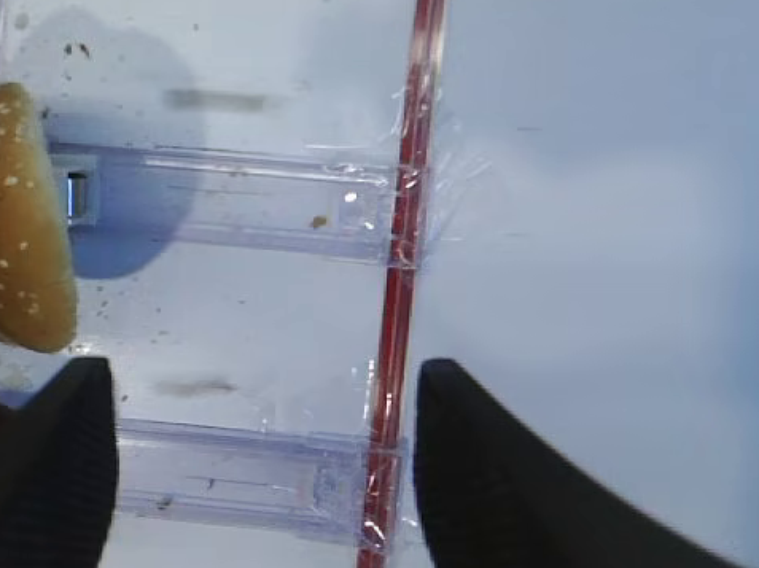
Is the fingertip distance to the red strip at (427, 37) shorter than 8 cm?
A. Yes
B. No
B
